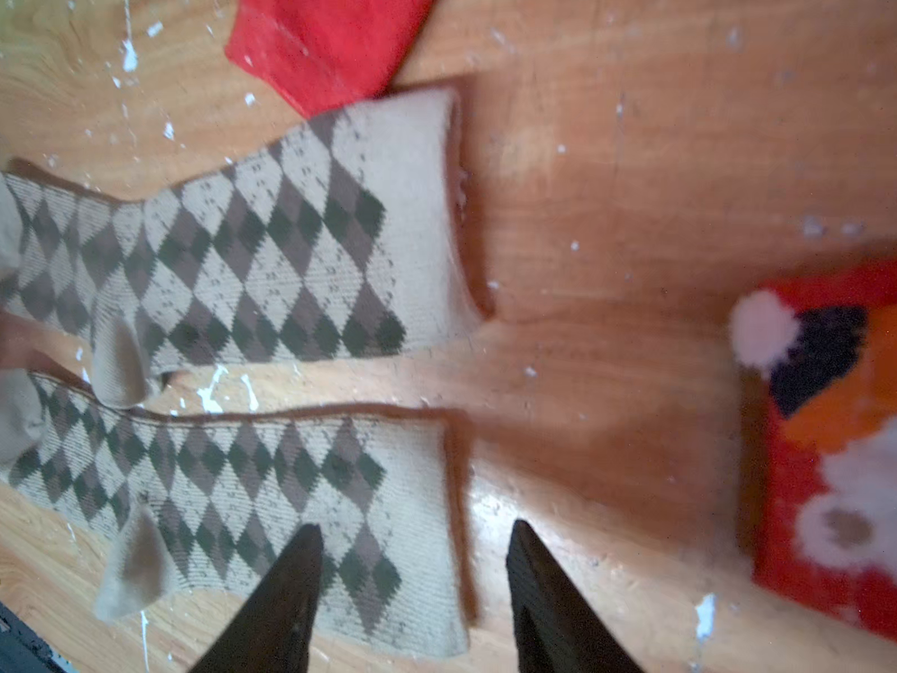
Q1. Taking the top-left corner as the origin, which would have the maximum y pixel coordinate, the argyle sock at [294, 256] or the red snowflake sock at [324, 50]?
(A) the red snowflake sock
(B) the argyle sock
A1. B

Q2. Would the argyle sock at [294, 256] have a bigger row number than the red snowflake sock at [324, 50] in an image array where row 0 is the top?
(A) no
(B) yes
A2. B

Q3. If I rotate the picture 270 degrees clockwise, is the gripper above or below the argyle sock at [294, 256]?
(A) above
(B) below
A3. A

